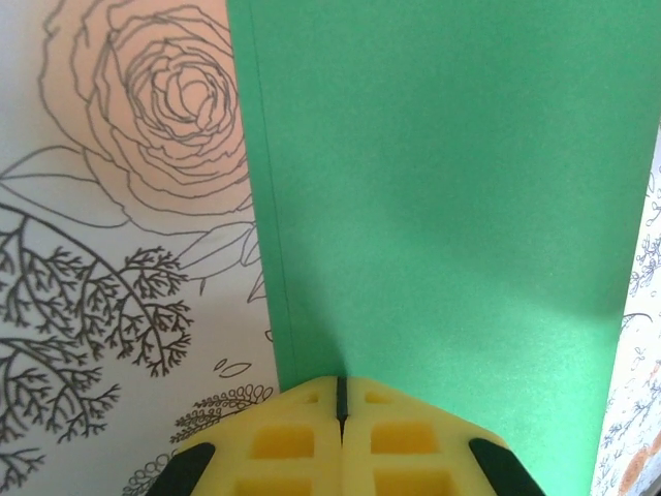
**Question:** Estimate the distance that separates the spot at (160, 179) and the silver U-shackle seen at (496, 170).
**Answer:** No silver U-shackle in view

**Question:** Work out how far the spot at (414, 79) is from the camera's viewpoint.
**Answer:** About 7.6 cm

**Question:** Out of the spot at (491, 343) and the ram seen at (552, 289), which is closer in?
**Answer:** Not in frame

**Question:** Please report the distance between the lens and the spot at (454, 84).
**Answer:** About 8.1 cm

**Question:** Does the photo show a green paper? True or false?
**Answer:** True

